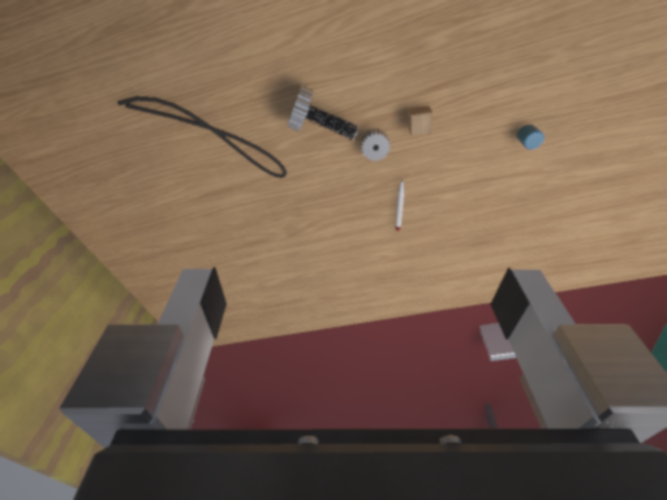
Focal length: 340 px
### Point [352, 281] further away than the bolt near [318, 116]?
yes

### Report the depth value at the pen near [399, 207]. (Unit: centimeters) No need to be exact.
48

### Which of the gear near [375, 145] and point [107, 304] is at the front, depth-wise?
gear near [375, 145]

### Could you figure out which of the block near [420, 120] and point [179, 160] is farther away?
point [179, 160]

